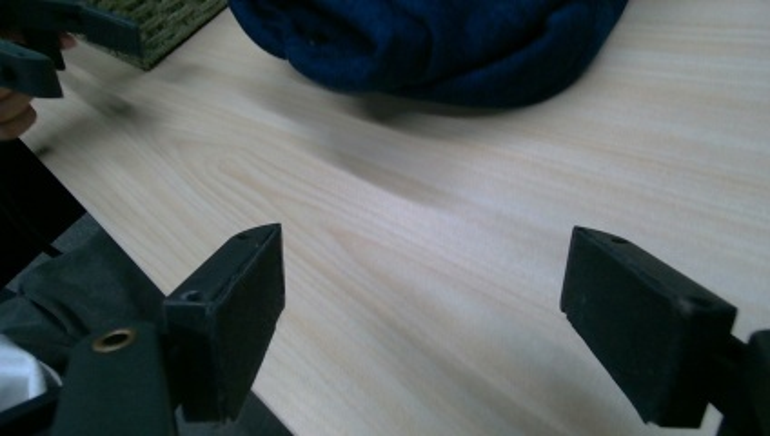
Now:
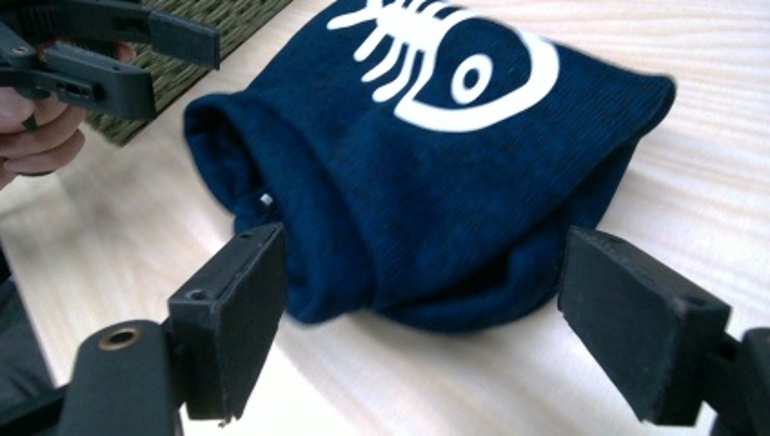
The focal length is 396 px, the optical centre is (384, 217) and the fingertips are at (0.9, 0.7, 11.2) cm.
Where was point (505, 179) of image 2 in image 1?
out of view
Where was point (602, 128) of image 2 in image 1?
out of view
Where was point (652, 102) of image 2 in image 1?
out of view
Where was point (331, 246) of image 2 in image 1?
[390, 13]
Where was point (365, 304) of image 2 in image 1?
[418, 72]
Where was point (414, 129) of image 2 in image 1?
out of view
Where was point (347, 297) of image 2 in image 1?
[402, 64]
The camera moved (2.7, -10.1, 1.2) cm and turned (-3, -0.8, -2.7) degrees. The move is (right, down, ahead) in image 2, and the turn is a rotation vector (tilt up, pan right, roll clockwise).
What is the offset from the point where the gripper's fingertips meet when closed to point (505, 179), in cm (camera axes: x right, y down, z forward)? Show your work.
Same point in image 1: out of view, so can't triangulate
Estimated depth ≈ 14.7 cm
Right of the camera = (x - centre x) * depth / focal length = (505 - 384) * 14.7 / 396 = 4.5 cm
Down from the camera = (y - centre y) * depth / focal length = (179 - 217) * 14.7 / 396 = -1.4 cm
Offset = (right, down, depth) - fingertips = (4.5, -1.4, 14.7) - (0.9, 0.7, 11.2) = (3.6, -2.1, 3.5) cm
Between the fingers? no
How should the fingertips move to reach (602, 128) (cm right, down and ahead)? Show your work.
Same point in image 1: out of view, so can't triangulate
Estimated depth ≈ 13.7 cm
Right of the camera = (x - centre x) * depth / focal length = (602 - 384) * 13.7 / 396 = 7.5 cm
Down from the camera = (y - centre y) * depth / focal length = (128 - 217) * 13.7 / 396 = -3.1 cm
Offset = (right, down, depth) - fingertips = (7.5, -3.1, 13.7) - (0.9, 0.7, 11.2) = (6.6, -3.8, 2.5) cm
Between the fingers? no
